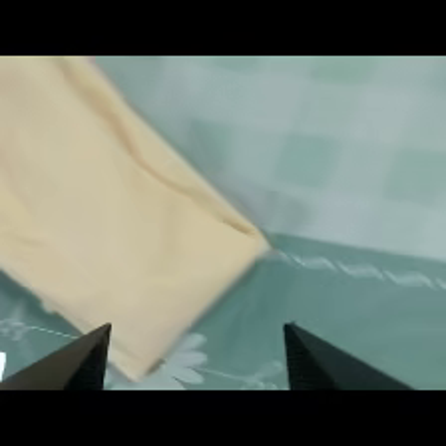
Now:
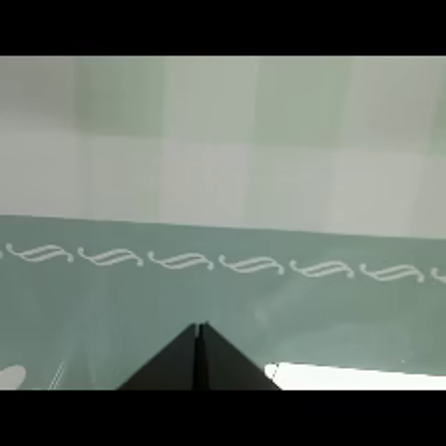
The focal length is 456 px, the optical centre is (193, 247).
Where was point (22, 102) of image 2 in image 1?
[233, 136]
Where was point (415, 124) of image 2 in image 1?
out of view
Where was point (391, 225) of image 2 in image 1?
out of view
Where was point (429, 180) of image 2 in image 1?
out of view
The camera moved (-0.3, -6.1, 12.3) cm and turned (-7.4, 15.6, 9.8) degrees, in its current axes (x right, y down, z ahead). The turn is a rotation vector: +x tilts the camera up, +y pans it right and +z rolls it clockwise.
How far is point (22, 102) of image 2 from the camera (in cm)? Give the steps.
Match in image 1: (233, 136)
Lens distortion: small
Without the rotation = (233, 136) rotated by (7.4, -15.6, -9.8) degrees = (81, 74)
Parallax in x = 81 − 22 = 59 px
Pixels from centre = 81 − 193 = -112 px
Depth = (focal length × move right − pixels from centre × move ahead) ÷ parallax = (456 × (-0.3) − (-112) × 12.3) ÷ 59 = (-136.8 − (-1377.6)) ÷ 59 = 1240.8 ÷ 59 = 21.0 cm
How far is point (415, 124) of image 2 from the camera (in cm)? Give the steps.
Match in image 1: out of view, so can't triangulate
Depth ≈ 21.8 cm
